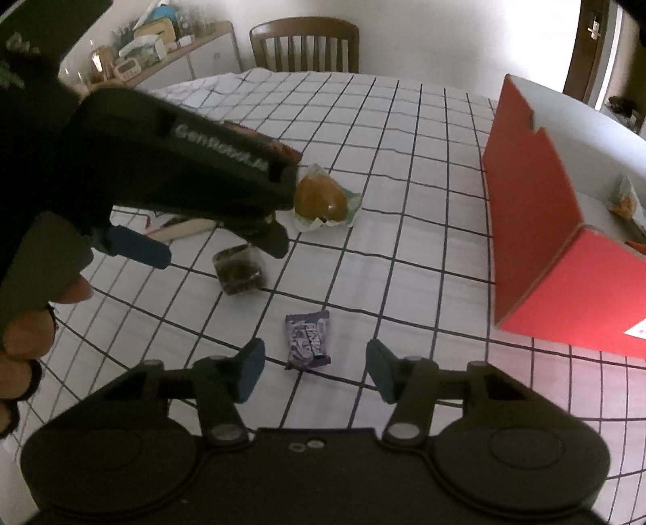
### What's the distance to the red open box at 533,226 from the camera position (centimeters)?
14.1 cm

### What's the depth to the wooden chair at 305,45 (centimeters)?
85.5 cm

### Where along the depth axis is the brown cake at 240,269, counting from the camera (centimeters)?
19.7 cm

### Can you tell how far pixel 173,55 is from the camera (centimeters)?
68.2 cm

### From the viewpoint of this shot, is pixel 242,318 under 10 cm away?
no

